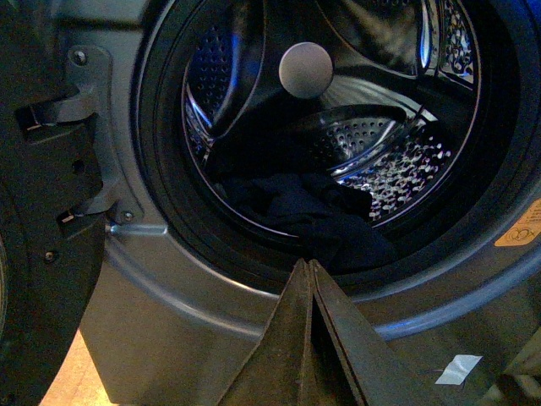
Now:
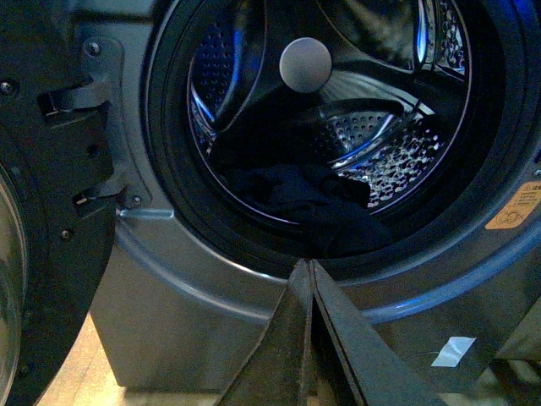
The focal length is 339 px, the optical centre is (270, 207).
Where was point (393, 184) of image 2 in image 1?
[395, 193]
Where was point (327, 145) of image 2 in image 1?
[327, 151]
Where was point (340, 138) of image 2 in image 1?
[340, 144]
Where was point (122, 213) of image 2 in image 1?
[112, 229]
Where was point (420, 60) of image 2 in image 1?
[423, 65]
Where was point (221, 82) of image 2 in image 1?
[218, 87]
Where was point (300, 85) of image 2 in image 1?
[300, 91]
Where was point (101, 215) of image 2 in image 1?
[88, 234]
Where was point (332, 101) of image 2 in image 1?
[333, 107]
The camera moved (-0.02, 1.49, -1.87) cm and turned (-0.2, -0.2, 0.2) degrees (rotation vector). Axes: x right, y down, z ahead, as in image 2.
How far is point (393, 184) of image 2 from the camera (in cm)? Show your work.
In image 1: (395, 193)
Lens distortion: small
Without the rotation = (395, 193) rotated by (0.2, 0.2, -0.2) degrees = (396, 191)
Shift in y = 191 - 184 = 7 px, too small to triangulate
Estimated depth ≈ 68.9 cm
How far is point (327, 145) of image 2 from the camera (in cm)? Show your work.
In image 1: (327, 151)
Lens distortion: small
Without the rotation = (327, 151) rotated by (0.2, 0.2, -0.2) degrees = (328, 150)
Shift in y = 150 - 145 = 5 px, too small to triangulate
Estimated depth ≈ 78.7 cm
